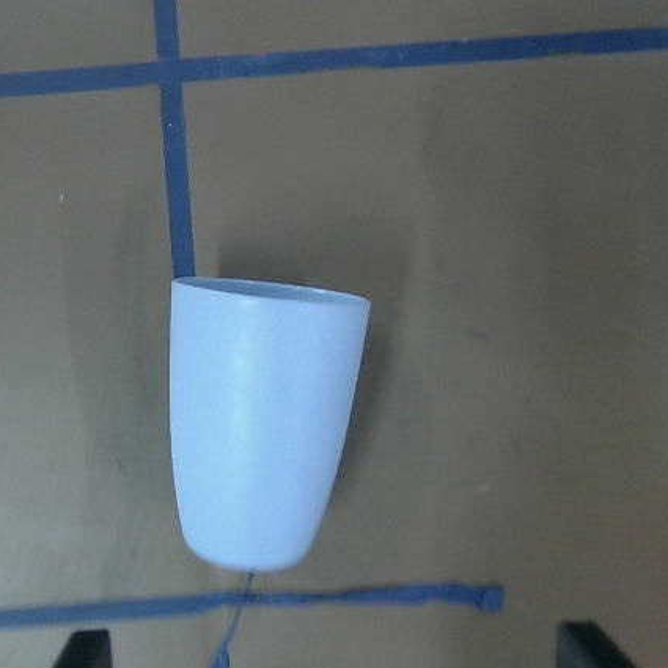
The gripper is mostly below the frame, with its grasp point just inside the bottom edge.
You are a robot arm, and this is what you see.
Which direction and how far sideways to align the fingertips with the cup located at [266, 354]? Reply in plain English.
Roughly 1.6 centimetres to the left.
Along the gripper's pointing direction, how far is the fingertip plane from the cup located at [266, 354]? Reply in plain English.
10.8 centimetres.
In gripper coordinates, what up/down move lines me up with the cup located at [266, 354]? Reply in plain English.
It's 5.6 centimetres up.
